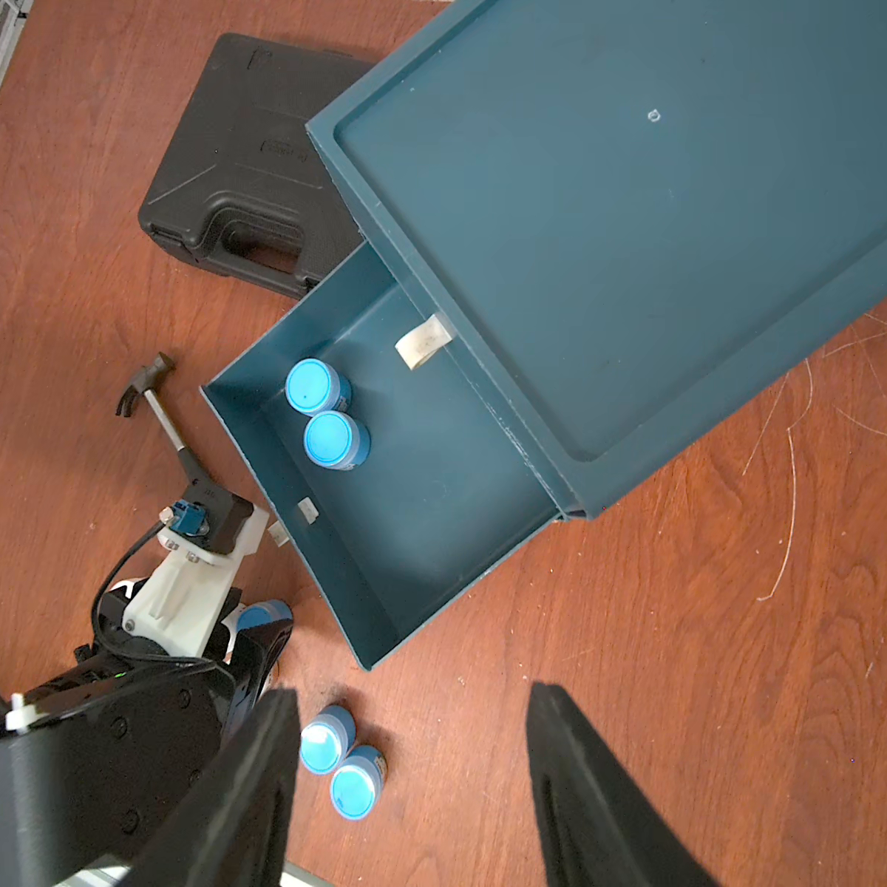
Please estimate how far the blue can near (319, 392) lies ahead of the gripper tips along its pointing axis.
=> It's 241 mm.
The distance from the gripper fingertips to the black case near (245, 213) is what?
=> Around 402 mm, I'd say.
To grab the blue can near (319, 392), do I steer left or right?
=> I'm going with left.
